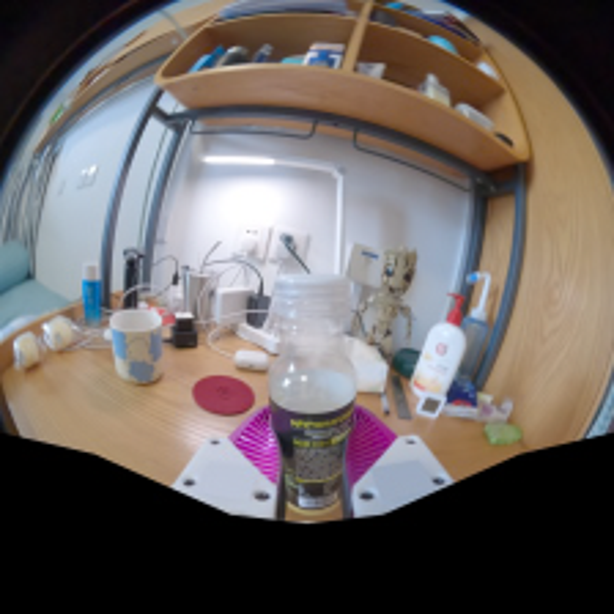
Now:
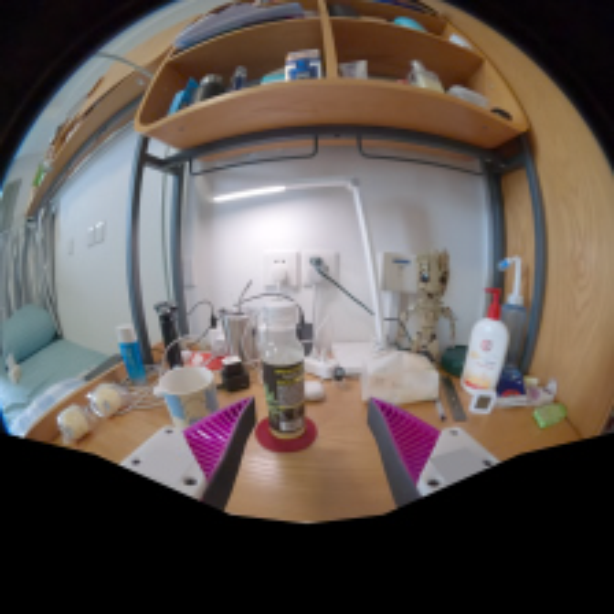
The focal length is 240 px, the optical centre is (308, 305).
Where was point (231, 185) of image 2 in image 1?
[224, 150]
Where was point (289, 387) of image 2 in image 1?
moved
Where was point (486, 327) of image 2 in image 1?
[444, 332]
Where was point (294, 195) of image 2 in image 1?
[281, 172]
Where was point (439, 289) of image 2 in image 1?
[402, 285]
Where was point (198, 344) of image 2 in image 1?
[157, 298]
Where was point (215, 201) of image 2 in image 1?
[205, 162]
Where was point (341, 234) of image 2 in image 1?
[317, 217]
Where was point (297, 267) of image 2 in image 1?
[267, 240]
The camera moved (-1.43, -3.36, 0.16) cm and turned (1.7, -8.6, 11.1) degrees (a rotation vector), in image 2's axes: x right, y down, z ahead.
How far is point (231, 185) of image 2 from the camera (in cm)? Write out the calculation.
In image 1: (224, 150)
Lens distortion: too large to triangulate
Depth by eye ≈ 54.8 cm
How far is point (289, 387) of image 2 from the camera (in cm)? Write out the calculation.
In image 1: it moved, so can't triangulate
Depth by eye ≈ 24.9 cm
